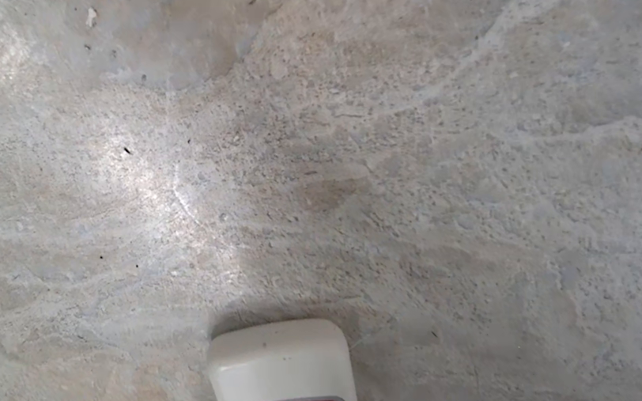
does the camera sit more than 200 mm from pixel (x=18, y=25)
no

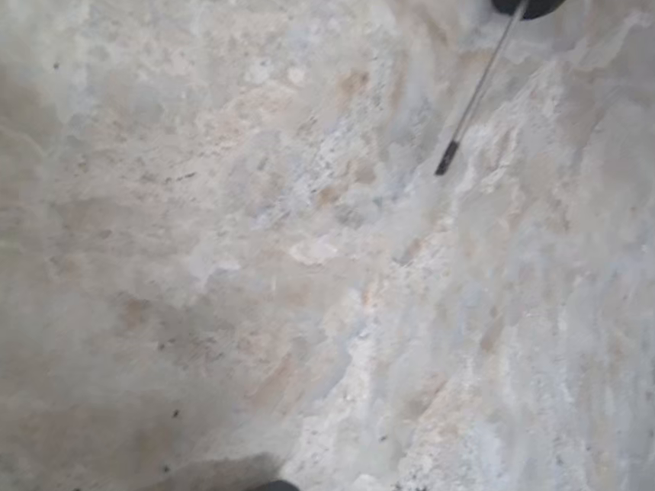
does the camera sit more than 120 mm from pixel (x=319, y=117)
yes

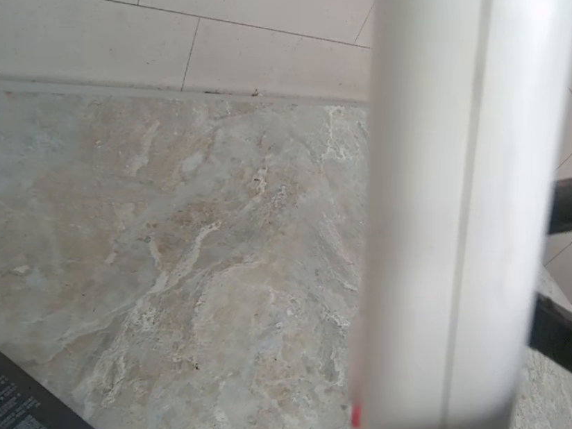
does the camera sit more than 800 mm from pixel (x=206, y=350)
no

